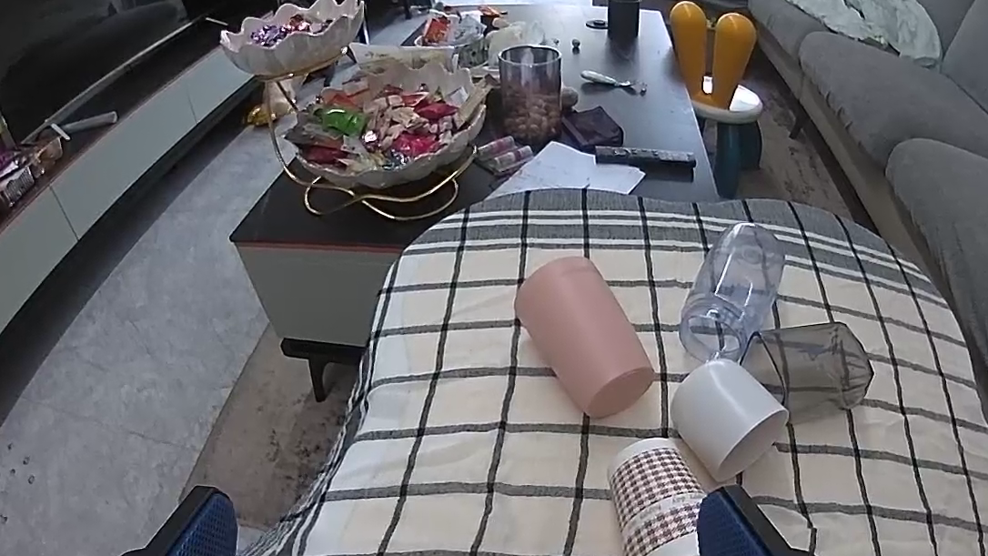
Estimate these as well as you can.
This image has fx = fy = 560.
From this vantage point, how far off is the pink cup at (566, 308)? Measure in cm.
40.0 cm.
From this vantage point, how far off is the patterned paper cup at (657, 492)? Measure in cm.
30.1 cm.
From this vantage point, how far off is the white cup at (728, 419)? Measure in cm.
32.9 cm.
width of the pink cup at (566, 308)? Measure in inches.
2.6 in.
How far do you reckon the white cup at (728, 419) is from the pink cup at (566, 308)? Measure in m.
0.140 m.
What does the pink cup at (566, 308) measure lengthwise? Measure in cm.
12.1 cm.
